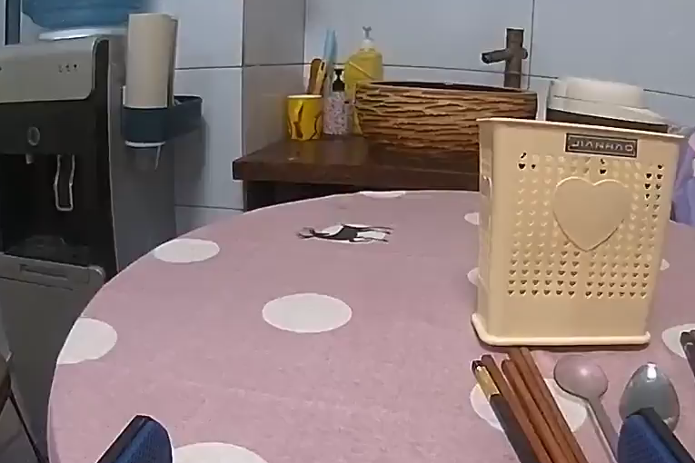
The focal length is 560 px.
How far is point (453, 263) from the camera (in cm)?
55.0
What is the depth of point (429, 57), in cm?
136.7
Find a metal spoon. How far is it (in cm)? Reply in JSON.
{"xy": [576, 371], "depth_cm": 33.8}
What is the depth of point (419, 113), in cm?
100.3
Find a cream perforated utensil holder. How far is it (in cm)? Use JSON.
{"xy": [571, 200], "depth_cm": 35.7}
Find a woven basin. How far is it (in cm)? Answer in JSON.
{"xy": [430, 117], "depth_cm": 100.1}
